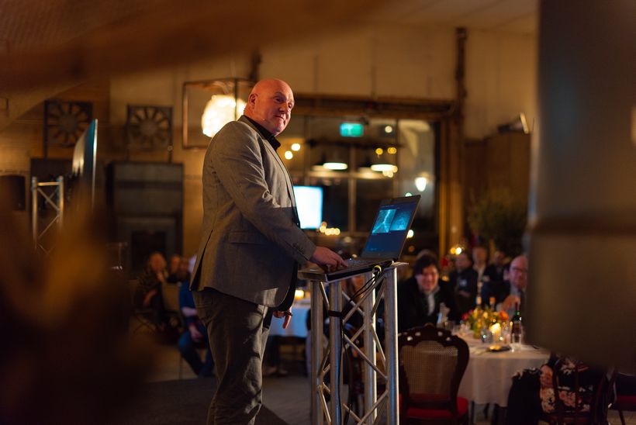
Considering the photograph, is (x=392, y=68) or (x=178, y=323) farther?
(x=392, y=68)

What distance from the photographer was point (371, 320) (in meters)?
3.07

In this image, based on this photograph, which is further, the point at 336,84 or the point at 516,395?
the point at 336,84

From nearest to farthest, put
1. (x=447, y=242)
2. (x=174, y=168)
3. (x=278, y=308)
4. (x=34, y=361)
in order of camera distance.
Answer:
1. (x=34, y=361)
2. (x=278, y=308)
3. (x=174, y=168)
4. (x=447, y=242)

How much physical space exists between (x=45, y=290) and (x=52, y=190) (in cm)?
82

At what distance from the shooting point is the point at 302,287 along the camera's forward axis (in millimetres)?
8727

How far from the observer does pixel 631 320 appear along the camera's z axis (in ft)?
0.92

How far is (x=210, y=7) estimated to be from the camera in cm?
29

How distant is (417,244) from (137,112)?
5.58 meters

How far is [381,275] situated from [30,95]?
8.50 feet

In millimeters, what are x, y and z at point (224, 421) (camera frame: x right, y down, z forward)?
(-291, 651, 2375)

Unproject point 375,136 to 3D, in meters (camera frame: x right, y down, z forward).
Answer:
(1.04, -1.38, 13.94)

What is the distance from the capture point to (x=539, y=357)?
15.9 feet

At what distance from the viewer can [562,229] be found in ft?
0.91

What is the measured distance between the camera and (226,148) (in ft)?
7.88

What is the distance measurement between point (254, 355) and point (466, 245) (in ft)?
35.2

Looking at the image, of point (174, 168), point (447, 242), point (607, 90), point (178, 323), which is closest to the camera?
point (607, 90)

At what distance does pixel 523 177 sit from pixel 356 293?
10.3m

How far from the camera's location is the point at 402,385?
169 inches

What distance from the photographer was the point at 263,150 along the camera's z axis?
2.50 metres

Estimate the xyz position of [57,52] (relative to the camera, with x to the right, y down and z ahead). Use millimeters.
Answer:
(-112, -69, 328)

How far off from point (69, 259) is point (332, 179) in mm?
13365

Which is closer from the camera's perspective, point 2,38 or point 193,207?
point 2,38
